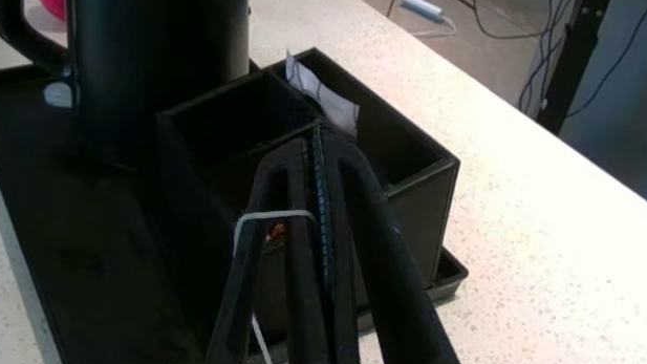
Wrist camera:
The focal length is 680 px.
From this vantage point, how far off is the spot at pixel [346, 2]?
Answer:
775 mm.
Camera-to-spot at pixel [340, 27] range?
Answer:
725 mm.
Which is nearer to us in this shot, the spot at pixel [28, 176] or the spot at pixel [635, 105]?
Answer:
The spot at pixel [28, 176].
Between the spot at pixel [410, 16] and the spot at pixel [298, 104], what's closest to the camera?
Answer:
The spot at pixel [298, 104].
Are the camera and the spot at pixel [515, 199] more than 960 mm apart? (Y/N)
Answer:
N.
